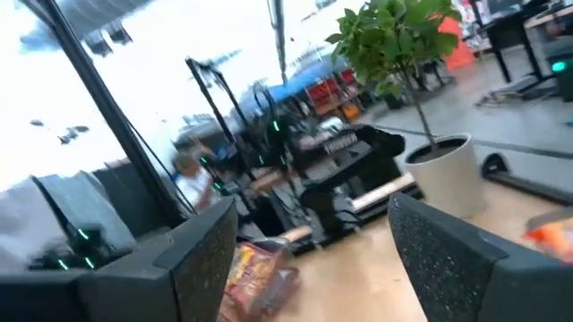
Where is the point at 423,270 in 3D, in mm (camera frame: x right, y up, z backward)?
(39, -32, -83)

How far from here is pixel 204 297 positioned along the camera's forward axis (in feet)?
0.254

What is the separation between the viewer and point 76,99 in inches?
127.05

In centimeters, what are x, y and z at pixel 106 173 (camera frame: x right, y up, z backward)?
(-196.9, -14.4, -318.7)

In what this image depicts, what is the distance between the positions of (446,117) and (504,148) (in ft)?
6.776

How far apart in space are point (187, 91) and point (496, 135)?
396.0 centimetres

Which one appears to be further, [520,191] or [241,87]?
[241,87]

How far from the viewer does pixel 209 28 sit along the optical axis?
4158 millimetres

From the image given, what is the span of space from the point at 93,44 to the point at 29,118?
1.336m

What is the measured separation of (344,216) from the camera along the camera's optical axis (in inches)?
30.37

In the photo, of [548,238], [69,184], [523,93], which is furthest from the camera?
[523,93]

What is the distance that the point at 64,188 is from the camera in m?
2.519

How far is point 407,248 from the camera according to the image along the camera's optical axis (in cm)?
9.1

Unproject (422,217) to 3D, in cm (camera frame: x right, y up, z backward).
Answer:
(3.9, -1.6, -8.3)

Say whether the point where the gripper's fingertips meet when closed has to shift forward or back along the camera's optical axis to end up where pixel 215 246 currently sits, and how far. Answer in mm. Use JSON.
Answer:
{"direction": "back", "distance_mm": 26}

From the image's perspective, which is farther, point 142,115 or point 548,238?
point 142,115

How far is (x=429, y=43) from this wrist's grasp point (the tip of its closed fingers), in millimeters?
508

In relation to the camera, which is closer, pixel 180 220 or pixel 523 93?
pixel 180 220

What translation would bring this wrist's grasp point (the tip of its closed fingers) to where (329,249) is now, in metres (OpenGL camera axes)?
(0.100, -0.207, -0.620)

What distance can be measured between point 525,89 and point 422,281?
4878 mm

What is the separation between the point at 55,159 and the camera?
310.3cm

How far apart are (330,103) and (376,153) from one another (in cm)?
475.0

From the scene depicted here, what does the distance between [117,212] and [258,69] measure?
114.09 inches

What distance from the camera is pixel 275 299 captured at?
1.984 ft

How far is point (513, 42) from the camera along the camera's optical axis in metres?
4.113

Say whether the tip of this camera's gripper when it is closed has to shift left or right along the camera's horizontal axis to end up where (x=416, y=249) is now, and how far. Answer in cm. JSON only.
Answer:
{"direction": "right", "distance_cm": 2.8}

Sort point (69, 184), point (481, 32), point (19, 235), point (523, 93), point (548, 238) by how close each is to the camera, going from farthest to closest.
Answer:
point (481, 32) > point (523, 93) > point (69, 184) > point (19, 235) > point (548, 238)
